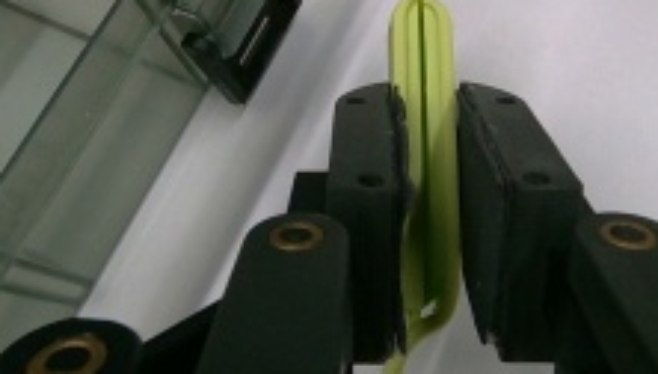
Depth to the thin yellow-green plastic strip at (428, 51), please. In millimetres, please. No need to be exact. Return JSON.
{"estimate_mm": 95}

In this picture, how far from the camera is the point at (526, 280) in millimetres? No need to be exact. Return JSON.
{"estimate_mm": 71}

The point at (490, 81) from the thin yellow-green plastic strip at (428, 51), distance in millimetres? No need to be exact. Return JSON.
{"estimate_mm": 42}

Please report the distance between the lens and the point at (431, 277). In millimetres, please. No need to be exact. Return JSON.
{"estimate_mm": 87}

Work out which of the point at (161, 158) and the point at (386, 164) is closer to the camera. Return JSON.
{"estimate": "point at (386, 164)"}

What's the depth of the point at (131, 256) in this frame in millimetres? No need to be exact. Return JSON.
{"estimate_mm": 133}

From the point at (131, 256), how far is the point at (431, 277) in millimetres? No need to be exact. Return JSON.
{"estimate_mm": 70}

